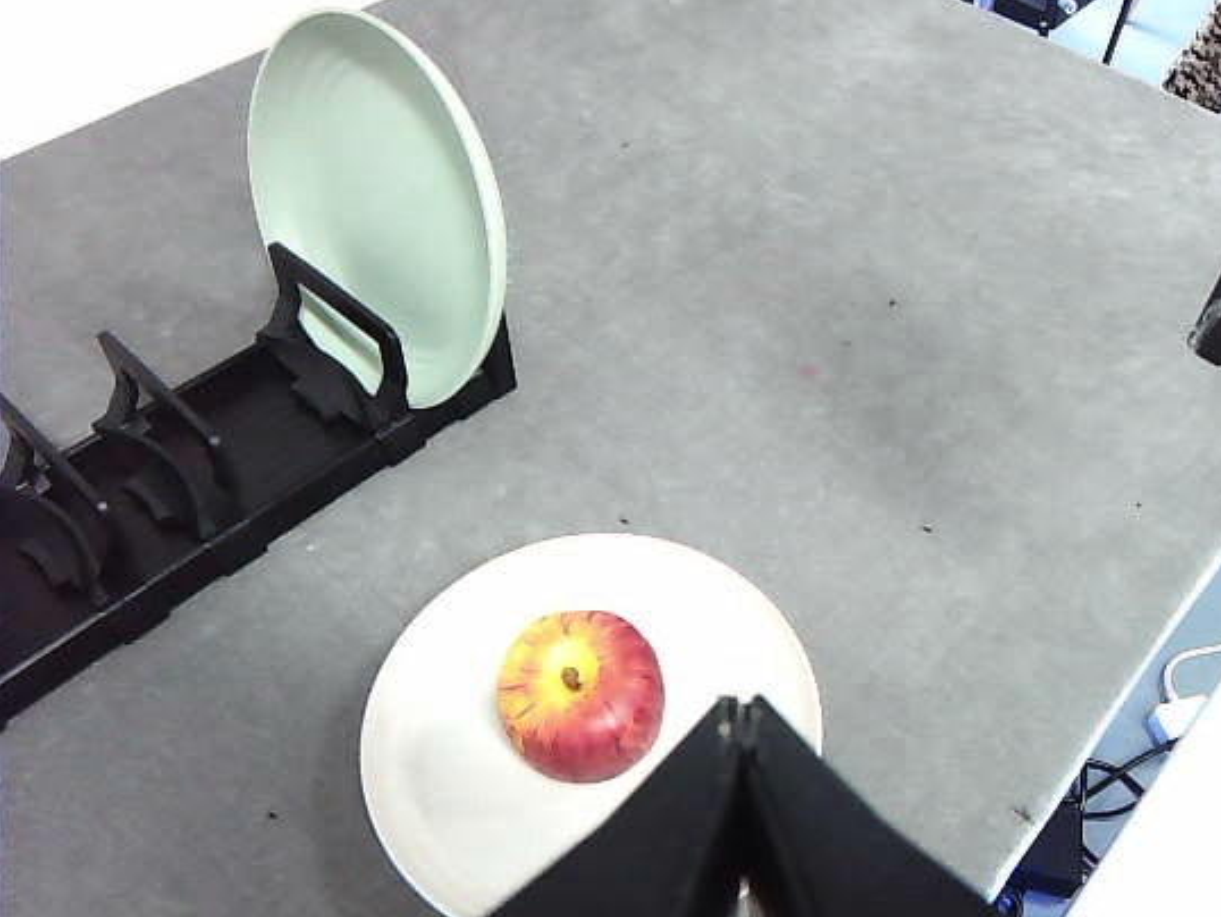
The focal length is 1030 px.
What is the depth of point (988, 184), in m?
0.76
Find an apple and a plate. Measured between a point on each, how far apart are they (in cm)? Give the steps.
Apple: pixel (579, 684), depth ≈ 46.2 cm
Plate: pixel (468, 820), depth ≈ 45.0 cm
Offset in the image plane ≈ 7.4 cm
Depth offset = 46.2 − 45.0 = 1.2 cm
Distance = √(offset in the image plane² + depth offset²) = √(7.4² + 1.2²) = 7.5 cm
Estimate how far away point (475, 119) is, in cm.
77.2
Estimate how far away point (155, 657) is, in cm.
49.3
